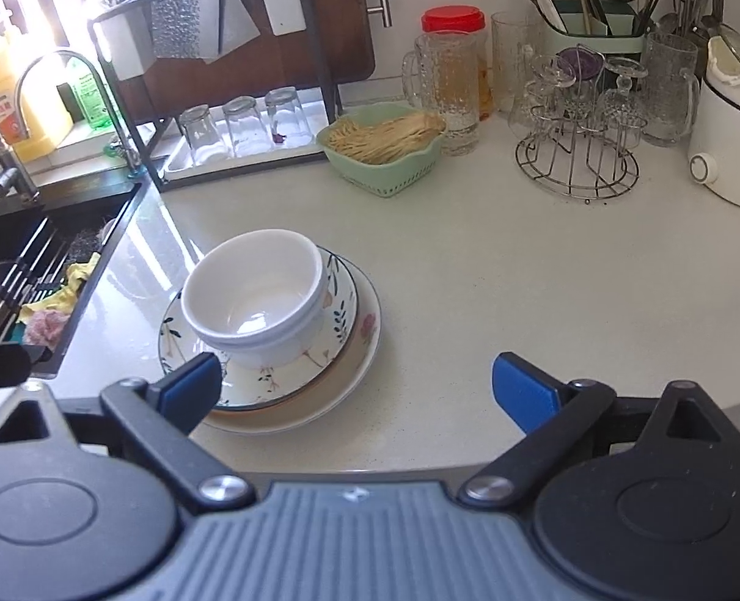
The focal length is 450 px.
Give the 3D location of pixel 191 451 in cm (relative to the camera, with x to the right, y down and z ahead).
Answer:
(-2.9, 2.5, 6.7)

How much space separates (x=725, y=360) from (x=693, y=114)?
0.344 metres

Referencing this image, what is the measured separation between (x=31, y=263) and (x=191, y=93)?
1.423 ft

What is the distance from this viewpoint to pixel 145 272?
0.519m

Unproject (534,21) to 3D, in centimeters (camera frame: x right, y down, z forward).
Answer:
(24.7, -40.0, 53.4)

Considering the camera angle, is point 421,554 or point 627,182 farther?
point 627,182

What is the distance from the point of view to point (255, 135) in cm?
64.3

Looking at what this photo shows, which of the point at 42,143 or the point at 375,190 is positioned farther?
the point at 42,143

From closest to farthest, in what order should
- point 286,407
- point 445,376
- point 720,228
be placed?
1. point 286,407
2. point 445,376
3. point 720,228

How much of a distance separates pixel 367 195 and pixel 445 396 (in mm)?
288

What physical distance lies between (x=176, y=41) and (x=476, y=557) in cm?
61.8

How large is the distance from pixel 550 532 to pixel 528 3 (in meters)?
0.735

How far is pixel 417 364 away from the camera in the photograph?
38.8cm

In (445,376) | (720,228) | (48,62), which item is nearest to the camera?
(445,376)

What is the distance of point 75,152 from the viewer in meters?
0.778

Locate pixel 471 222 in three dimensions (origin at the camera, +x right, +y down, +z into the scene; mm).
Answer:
(115, -87, 495)

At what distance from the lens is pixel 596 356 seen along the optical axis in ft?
1.187

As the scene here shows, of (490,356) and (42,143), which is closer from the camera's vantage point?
(490,356)

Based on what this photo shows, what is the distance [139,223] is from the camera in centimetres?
59.1

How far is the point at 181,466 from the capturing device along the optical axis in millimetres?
62

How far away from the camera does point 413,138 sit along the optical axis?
0.480 meters

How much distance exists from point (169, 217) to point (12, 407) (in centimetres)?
58.3

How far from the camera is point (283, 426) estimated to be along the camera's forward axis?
322 millimetres
